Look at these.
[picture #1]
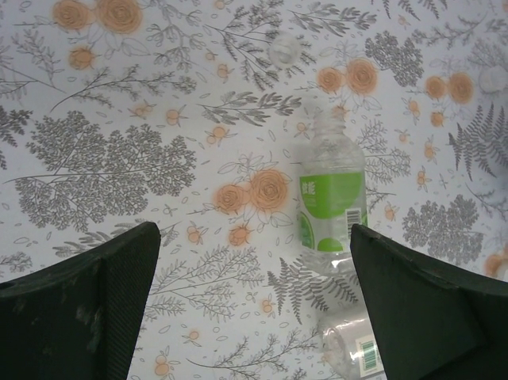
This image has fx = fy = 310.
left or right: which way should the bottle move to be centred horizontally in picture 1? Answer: left
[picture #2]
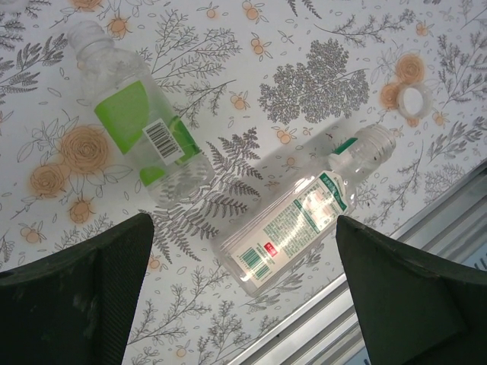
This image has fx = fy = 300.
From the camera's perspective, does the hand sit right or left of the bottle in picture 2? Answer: right
